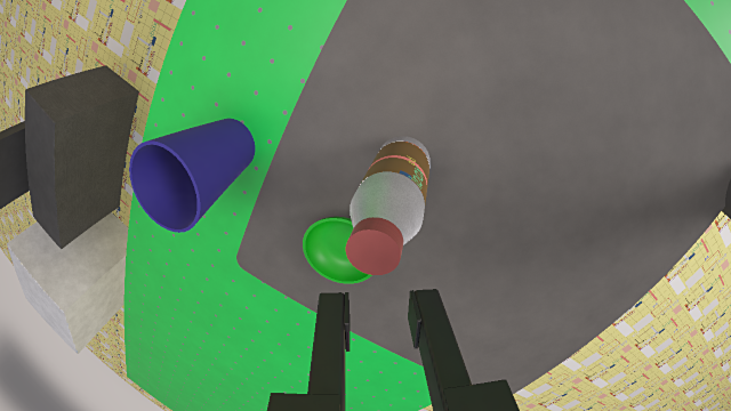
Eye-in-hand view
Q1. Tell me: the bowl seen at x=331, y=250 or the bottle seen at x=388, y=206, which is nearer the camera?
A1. The nearer one is the bottle.

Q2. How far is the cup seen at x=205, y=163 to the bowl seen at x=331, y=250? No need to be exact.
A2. They're about 169 millimeters apart.

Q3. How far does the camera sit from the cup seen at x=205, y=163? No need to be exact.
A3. About 241 millimeters from the camera.

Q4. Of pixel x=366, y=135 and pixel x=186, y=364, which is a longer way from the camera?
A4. pixel x=186, y=364

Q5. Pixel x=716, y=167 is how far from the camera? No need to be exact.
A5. Estimated at 217 millimeters.

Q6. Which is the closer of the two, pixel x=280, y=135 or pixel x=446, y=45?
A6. Going with pixel x=446, y=45.

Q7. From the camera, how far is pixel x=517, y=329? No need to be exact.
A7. About 364 millimeters from the camera.

